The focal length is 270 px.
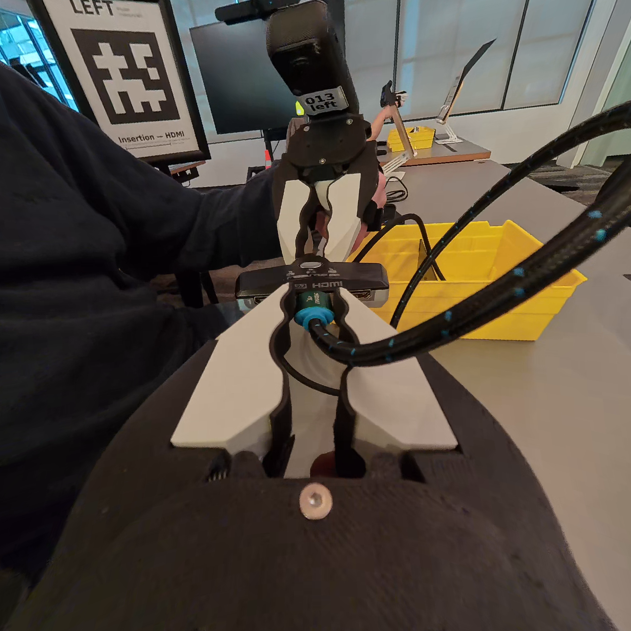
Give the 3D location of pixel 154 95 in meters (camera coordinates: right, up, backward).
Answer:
(-0.371, 0.509, -0.624)

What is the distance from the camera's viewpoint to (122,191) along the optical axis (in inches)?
14.05

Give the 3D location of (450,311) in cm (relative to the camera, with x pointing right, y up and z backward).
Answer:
(2.8, 0.1, -5.6)

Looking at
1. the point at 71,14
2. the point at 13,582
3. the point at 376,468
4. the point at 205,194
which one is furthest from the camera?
the point at 71,14

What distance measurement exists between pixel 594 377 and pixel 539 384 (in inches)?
2.62

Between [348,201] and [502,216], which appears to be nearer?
[348,201]

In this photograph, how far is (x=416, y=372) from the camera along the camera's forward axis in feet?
0.272

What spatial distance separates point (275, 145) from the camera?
4.080 meters

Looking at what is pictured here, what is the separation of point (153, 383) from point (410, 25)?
5.397 meters

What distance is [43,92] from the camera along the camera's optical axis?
306 millimetres

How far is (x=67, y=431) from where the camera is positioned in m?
0.229

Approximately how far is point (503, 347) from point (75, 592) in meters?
0.440

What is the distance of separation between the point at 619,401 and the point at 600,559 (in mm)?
174

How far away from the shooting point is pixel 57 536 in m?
0.240

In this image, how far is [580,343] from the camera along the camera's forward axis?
36.1 centimetres

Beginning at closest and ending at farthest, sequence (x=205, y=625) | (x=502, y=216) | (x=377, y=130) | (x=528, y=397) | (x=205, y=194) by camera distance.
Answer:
(x=205, y=625) → (x=528, y=397) → (x=205, y=194) → (x=502, y=216) → (x=377, y=130)

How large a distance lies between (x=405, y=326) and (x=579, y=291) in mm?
325

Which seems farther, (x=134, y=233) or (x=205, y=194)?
(x=205, y=194)

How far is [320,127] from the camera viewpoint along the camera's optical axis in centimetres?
24.7

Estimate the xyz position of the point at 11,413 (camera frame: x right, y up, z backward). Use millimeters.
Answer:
(-230, -74, -204)

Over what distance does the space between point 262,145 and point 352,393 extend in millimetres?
5308

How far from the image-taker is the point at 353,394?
2.96 inches

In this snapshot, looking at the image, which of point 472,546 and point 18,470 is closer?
point 472,546
